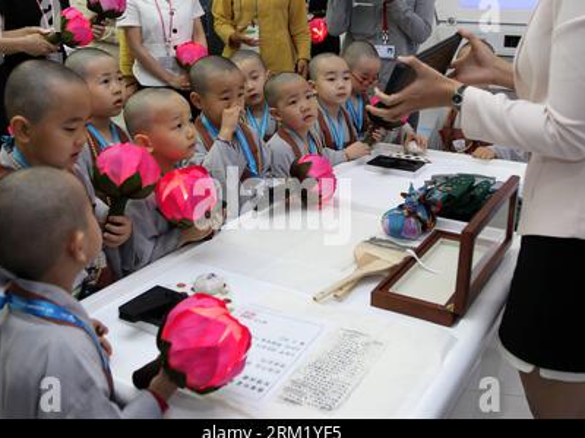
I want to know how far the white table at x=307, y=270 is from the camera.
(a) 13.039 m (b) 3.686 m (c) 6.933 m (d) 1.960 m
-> d
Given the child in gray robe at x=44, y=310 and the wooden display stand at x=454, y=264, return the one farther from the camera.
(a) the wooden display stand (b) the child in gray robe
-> a
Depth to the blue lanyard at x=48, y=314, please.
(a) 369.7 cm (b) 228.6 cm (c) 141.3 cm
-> c
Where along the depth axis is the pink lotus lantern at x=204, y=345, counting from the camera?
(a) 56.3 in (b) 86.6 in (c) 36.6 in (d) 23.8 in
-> a
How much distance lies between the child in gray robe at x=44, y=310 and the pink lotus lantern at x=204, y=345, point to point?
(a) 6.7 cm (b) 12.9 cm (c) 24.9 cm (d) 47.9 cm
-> c
